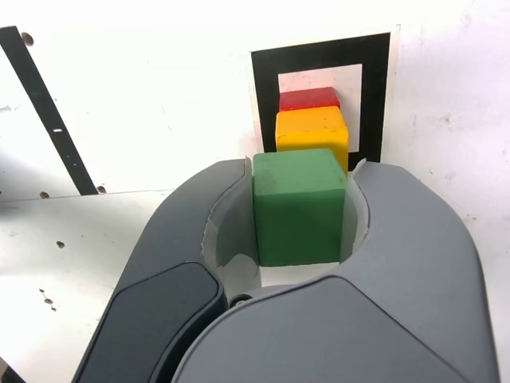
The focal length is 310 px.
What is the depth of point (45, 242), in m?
0.350
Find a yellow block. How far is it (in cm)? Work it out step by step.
Location: (314, 128)
Endpoints: (276, 140), (347, 140)
Span in pixels = 347 - 276 = 71 px
True span ≈ 4.0 cm
Distance = focal length × true span / span in pixels = 310 × 4.0 / 71 = 17.5 cm
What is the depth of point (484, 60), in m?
0.216
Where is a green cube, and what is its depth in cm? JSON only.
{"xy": [295, 225], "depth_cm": 12.4}
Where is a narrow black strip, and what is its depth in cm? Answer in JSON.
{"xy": [68, 152], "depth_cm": 28.4}
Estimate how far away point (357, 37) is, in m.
0.215
